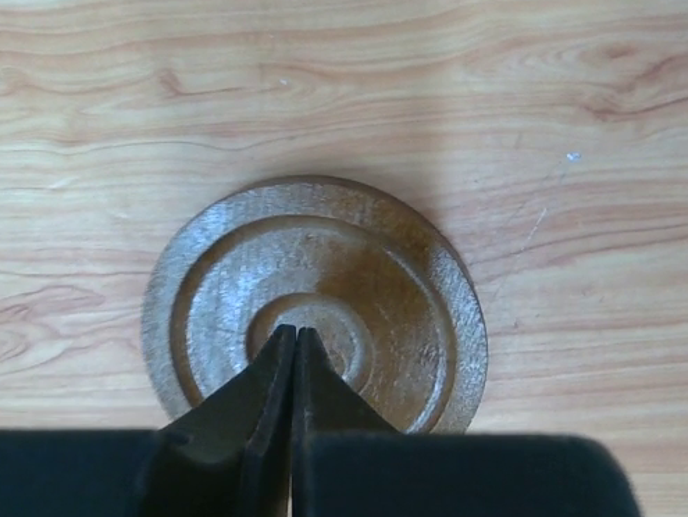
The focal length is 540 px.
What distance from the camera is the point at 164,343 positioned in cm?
17.2

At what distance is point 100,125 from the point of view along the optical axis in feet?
0.546

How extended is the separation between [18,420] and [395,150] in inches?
6.87

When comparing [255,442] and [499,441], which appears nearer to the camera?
[499,441]

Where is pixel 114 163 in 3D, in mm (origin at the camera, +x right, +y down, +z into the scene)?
(-73, -30, 169)

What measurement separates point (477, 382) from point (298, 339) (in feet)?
0.207

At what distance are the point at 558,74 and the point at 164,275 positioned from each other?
128mm

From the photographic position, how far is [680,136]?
0.150 metres

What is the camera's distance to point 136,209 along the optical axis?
17.2 centimetres

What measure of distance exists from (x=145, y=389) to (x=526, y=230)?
140mm

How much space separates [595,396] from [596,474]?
157 millimetres

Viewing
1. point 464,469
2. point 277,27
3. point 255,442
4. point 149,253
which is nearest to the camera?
point 464,469

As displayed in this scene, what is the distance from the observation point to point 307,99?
15.7 centimetres

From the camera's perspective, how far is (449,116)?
155mm

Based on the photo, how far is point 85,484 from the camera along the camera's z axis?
0.100 ft

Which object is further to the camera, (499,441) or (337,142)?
(337,142)

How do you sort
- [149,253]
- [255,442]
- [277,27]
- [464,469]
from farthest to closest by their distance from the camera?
[149,253] > [277,27] > [255,442] > [464,469]

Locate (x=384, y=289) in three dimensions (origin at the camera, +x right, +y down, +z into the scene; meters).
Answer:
(0.012, 0.009, 0.161)

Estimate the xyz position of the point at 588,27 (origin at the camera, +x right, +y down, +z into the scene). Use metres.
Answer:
(0.064, -0.061, 0.145)

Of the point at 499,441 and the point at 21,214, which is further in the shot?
the point at 21,214

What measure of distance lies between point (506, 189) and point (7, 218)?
16.1 cm

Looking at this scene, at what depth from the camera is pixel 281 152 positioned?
16.2 centimetres

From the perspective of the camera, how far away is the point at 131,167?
169mm
